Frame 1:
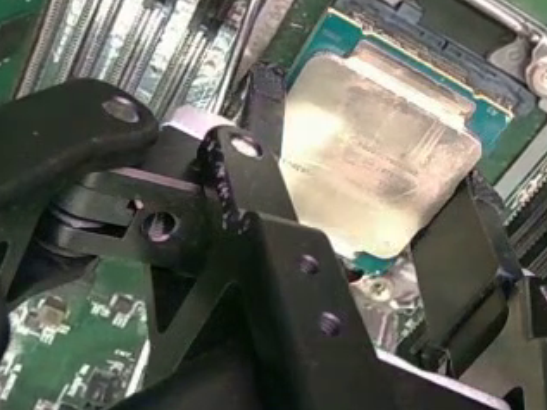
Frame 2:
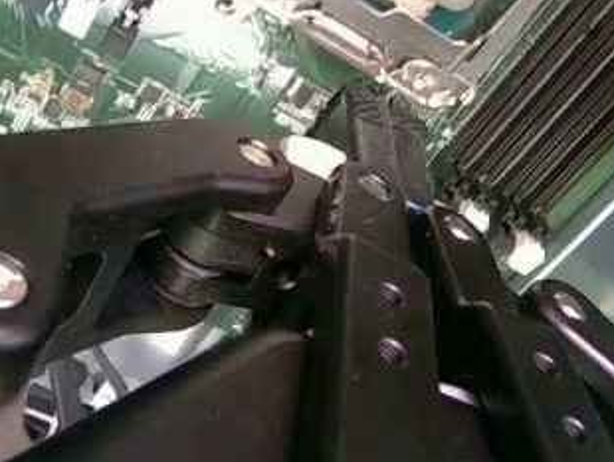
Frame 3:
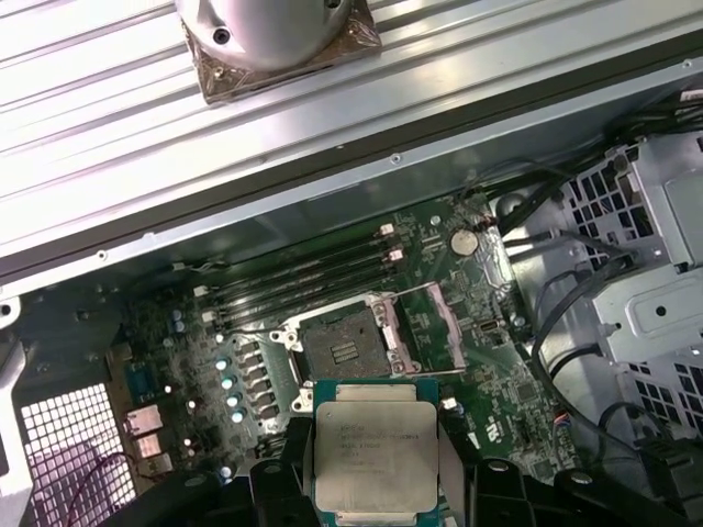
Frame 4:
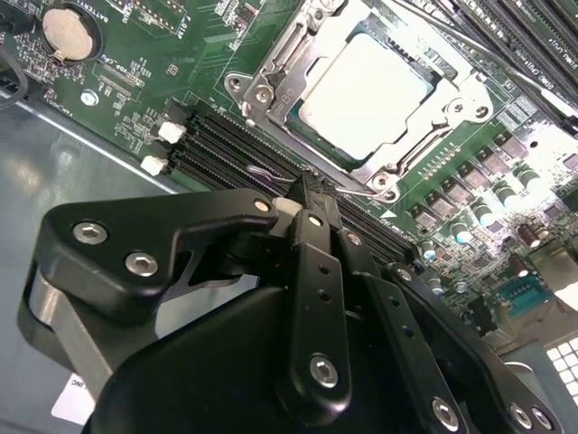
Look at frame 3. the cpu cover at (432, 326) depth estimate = 33.5 centimetres
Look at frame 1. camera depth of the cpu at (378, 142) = 14.1 centimetres
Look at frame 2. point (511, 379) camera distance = 9.0 centimetres
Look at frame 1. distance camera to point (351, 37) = 13.4 centimetres
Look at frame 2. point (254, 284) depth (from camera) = 11.3 centimetres
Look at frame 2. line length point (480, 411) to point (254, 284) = 3.7 centimetres
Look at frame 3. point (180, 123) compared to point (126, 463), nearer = point (126, 463)
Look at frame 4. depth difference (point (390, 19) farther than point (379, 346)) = 5.4 centimetres
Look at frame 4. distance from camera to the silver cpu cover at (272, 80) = 15.1 centimetres
